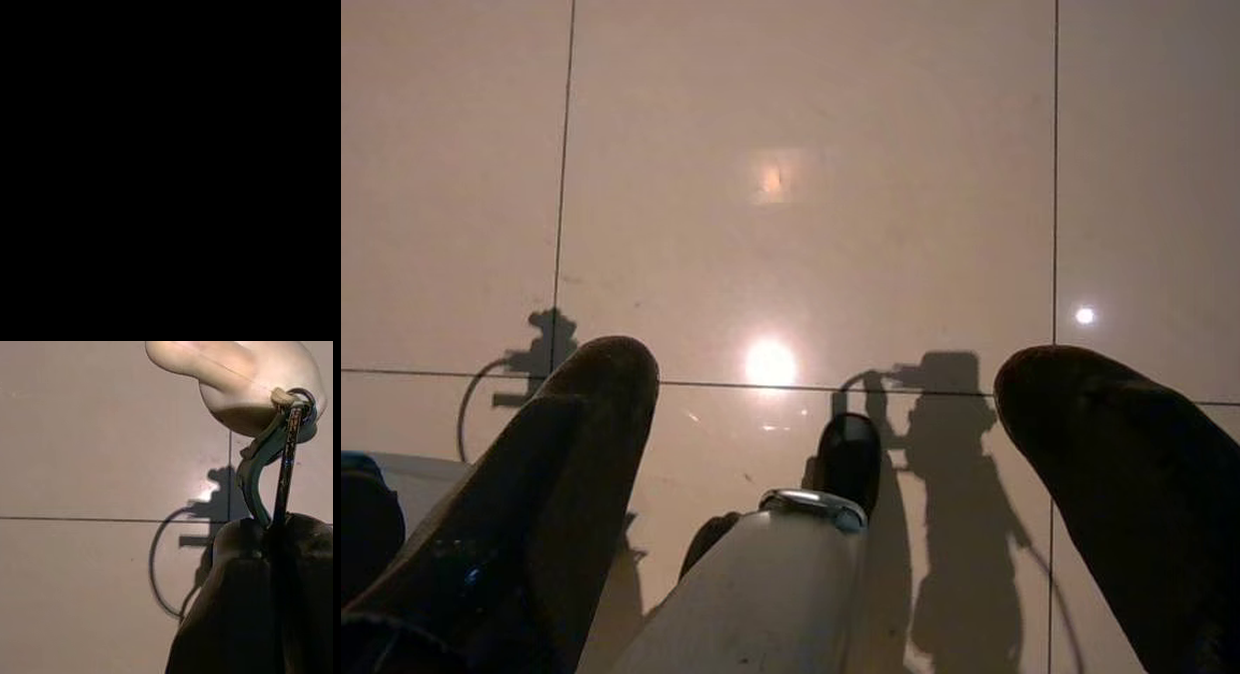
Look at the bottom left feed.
In this image, the depth of pixel (50, 582) is roughly 0.64m.
Along the camera's viewing axis, pixel (70, 622) is 0.64m out.
Pixel (199, 502) lies at a distance from pixel (104, 516) of about 0.14m.
